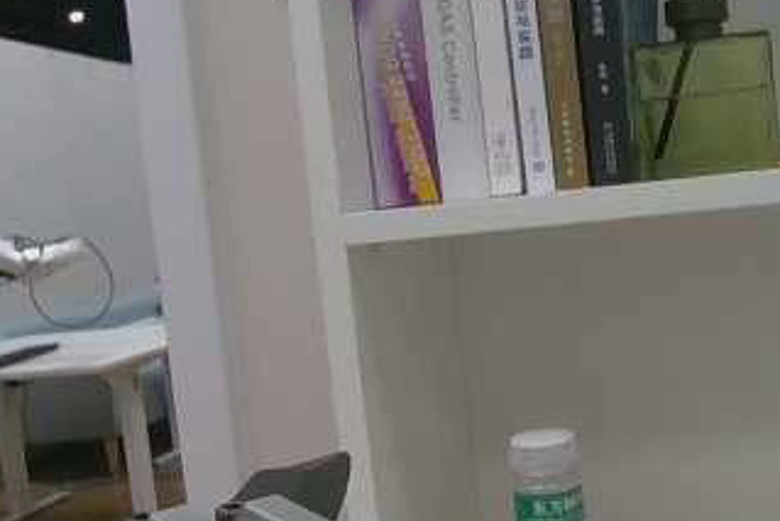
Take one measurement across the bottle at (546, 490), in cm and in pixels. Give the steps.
Physical span ≈ 3.8 cm
Opposite edges: (514, 493), (580, 488)
Span in the image = √((580 − 514)² + (493 − 488)²) = 66 px
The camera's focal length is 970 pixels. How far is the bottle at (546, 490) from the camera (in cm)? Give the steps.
Distance from the camera = focal length × physical span ÷ span in the image = 970 × 3.8 ÷ 66 = 55.8 cm
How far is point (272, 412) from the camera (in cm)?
82.7
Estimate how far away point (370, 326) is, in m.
0.572
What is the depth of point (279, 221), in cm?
81.2
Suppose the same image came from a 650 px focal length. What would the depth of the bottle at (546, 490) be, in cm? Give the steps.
Distance from the camera = focal length × physical span ÷ span in the image = 650 × 3.8 ÷ 66 = 37.4 cm
